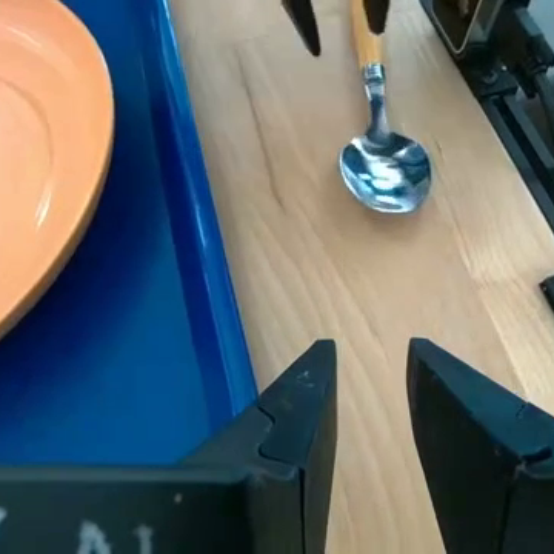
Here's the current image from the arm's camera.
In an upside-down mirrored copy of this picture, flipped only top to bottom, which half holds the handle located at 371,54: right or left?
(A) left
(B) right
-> (B)
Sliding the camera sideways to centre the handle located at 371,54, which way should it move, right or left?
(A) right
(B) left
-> (A)
